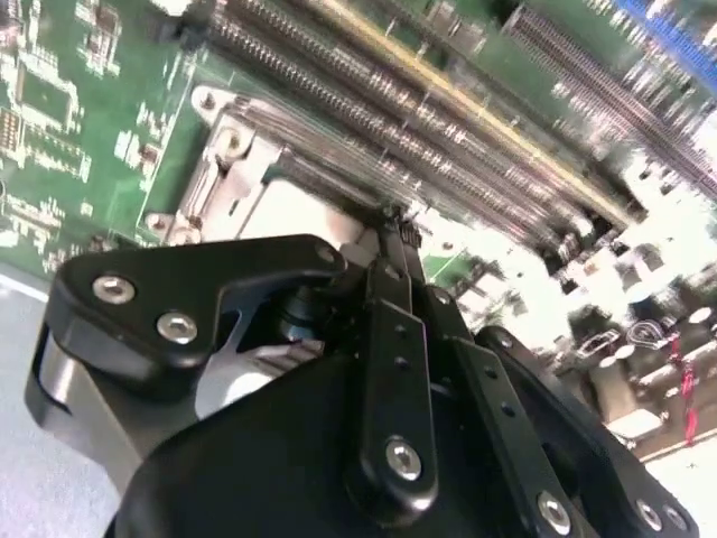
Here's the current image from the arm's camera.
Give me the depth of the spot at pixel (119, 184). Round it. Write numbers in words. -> Sixteen centimetres
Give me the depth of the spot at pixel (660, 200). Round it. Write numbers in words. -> Fourteen centimetres
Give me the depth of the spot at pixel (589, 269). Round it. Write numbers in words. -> Fourteen centimetres
